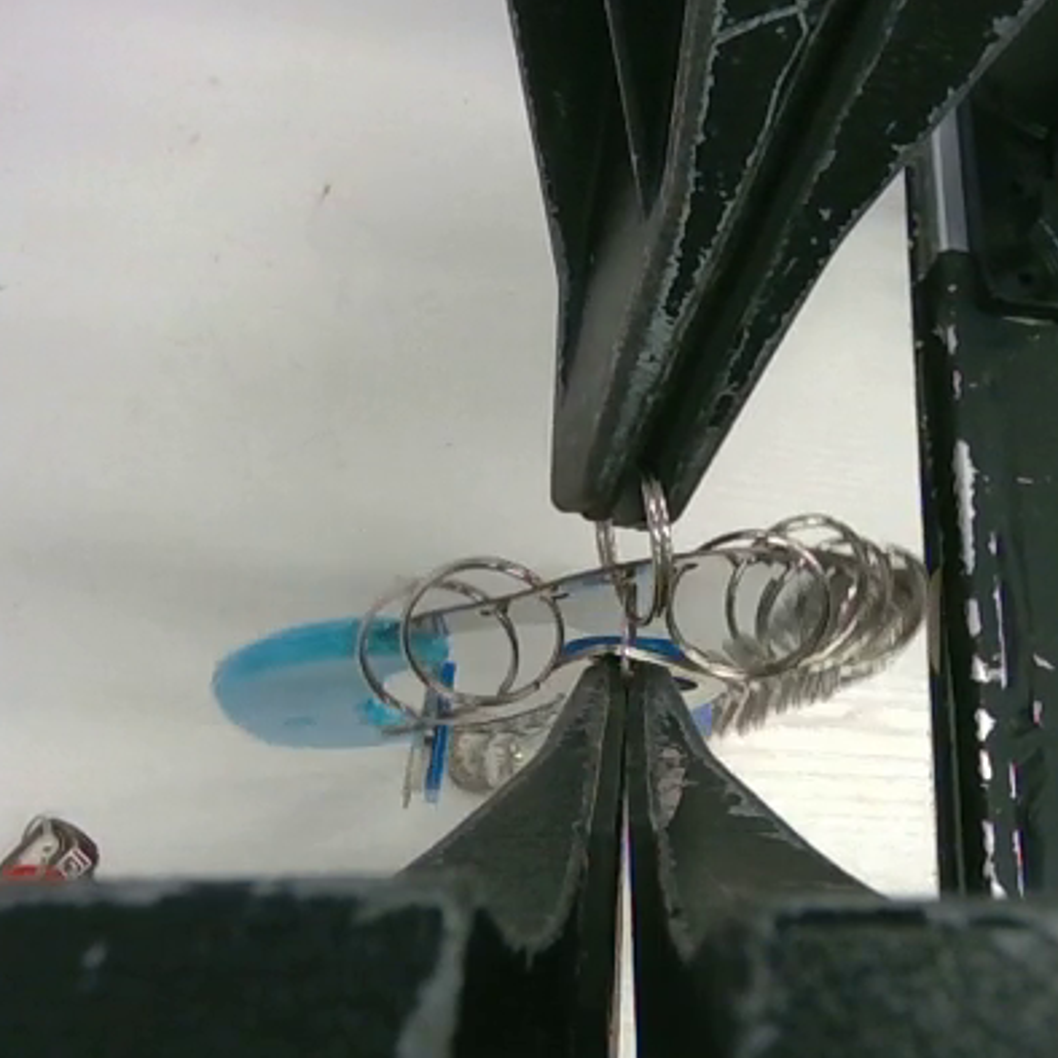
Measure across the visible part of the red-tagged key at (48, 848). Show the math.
Physical size ≈ 2.1 cm
Edge pixels: (14, 848), (98, 848)
Apparent size = 98 - 14 = 84 px
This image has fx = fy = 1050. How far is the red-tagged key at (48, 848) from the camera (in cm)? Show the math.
Distance = focal length × physical size / apparent size = 1050 × 2.1 / 84 = 26.2 cm
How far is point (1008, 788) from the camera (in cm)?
30.5
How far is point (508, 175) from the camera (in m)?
0.366
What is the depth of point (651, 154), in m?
0.108
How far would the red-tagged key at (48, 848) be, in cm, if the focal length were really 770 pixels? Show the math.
Distance = focal length × physical size / apparent size = 770 × 2.1 / 84 = 19.2 cm
